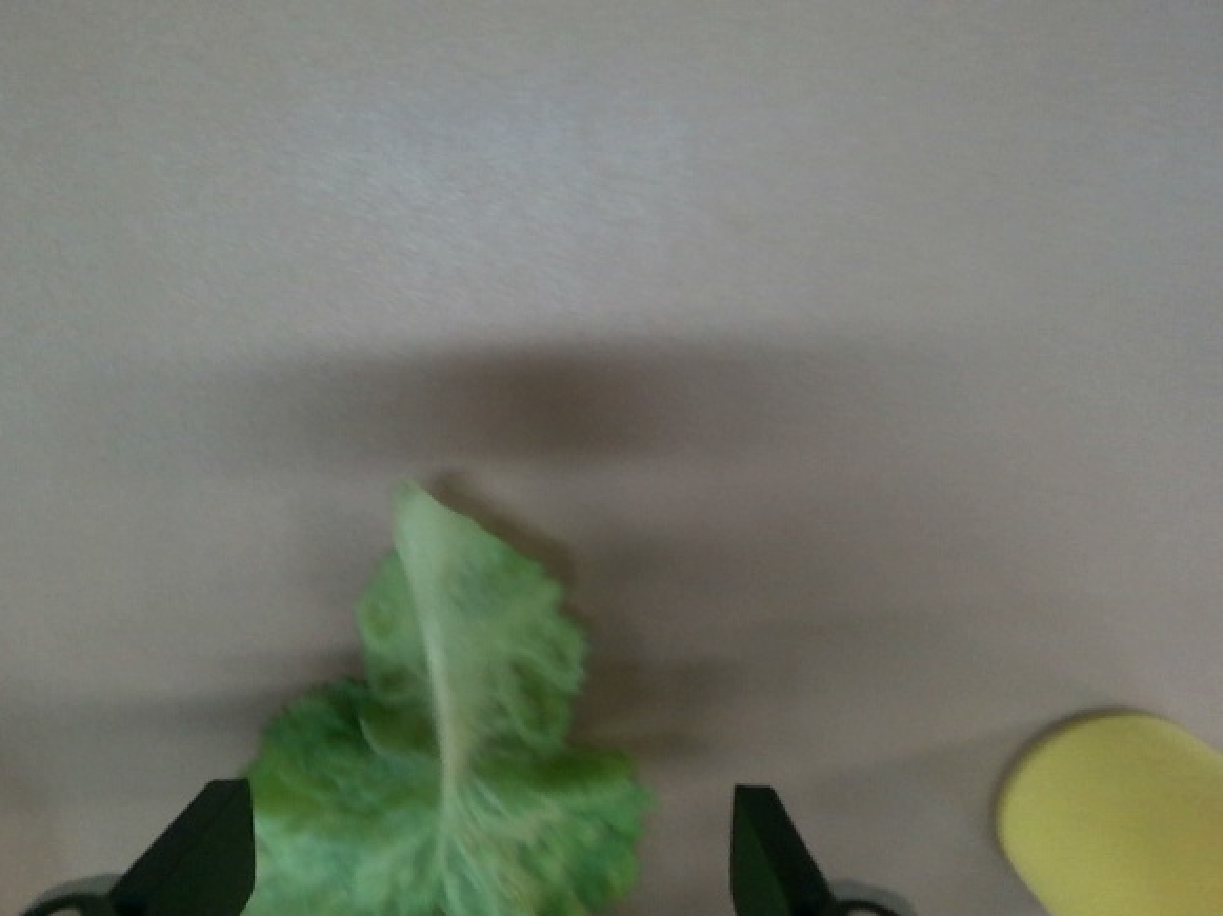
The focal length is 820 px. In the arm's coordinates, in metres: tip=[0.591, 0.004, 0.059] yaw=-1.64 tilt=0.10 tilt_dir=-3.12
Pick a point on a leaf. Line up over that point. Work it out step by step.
Leaf: at (449, 832)
Spot straight below the gripper: (509, 702)
Error right in the picture ≈ -0.017 m
Error up in the picture ≈ -0.039 m
Picture right, in the arm's axes = (cos(yaw), sin(yaw)) = (cos(-1.64), sin(-1.64)) = (-0.069, -0.998)
Picture up, in the arm's axes = (-sin(yaw), cos(yaw)) = (0.998, -0.069)
Move = error right × picture right + error up × picture up = -0.017 × (-0.069, -0.998) + (-0.039) × (0.998, -0.069) = (-0.038, 0.020) m
Target = tip + move = (0.591, 0.004) + (-0.038, 0.020) = (0.553, 0.024) m
Distance to move = √((-0.038)² + 0.020²) = 0.043 m
Lined up before moving (within 0.02 m)? 0.043 ≥ 0.02, so no
